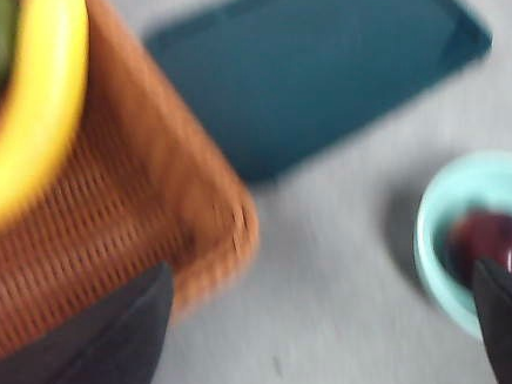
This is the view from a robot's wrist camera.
- Distance from the jaw tips to the plum at (494, 235) along the approach axis? I need it in mm. Say it as you would aloud.
- One hundred eighty-eight millimetres
- quick check: the teal bowl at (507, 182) left or right of the tool tip
- Right
- Am I, at my fingertips, closer than 200 millimetres to the wicker basket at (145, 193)? True or false?
- False
- How far do I need to slide sideways to line up with the plum at (494, 235)? I need it in mm. Say it as you would aloud.
- Right: one hundred five millimetres
